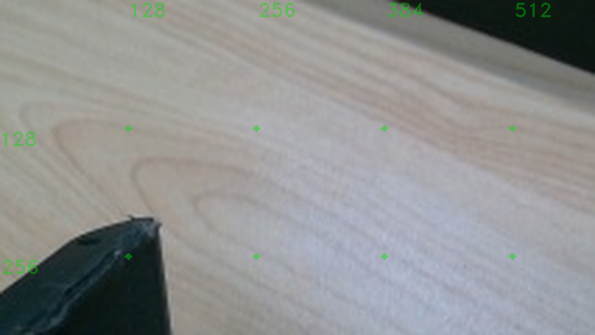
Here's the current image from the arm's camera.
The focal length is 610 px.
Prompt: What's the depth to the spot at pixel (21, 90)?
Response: The spot at pixel (21, 90) sits about 19.6cm away.

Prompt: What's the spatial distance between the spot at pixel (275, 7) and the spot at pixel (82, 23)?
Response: Around 6.3cm, point to point.

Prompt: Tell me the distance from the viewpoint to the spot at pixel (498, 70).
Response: That's 17.3cm.

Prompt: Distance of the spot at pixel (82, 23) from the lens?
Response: Approximately 21.3cm.

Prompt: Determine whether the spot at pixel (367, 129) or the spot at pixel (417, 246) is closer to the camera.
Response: the spot at pixel (417, 246)

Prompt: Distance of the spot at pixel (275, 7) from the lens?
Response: Maybe 20.6cm.

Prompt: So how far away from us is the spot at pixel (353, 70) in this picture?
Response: The camera is 18.2cm from the spot at pixel (353, 70).

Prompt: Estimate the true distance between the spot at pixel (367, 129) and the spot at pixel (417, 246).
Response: approx 4.0cm

